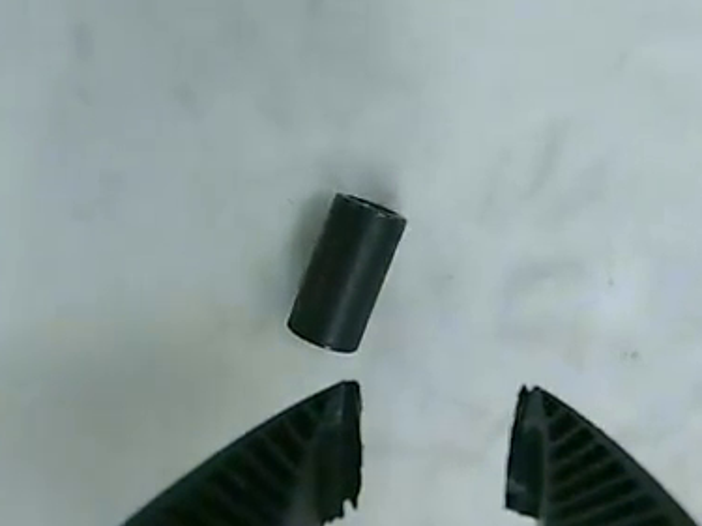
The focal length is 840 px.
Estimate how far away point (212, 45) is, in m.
0.200
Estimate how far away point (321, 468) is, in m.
0.118
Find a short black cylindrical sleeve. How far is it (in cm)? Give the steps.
Pixel: (349, 270)
Edge pixels: (318, 344), (373, 203)
Apparent size = √((373 − 318)² + (344 − 203)²) = 151 px
Actual size ≈ 3.5 cm
Distance = focal length × actual size ÷ apparent size = 840 × 3.5 ÷ 151 = 19.5 cm
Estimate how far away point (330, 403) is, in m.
0.125
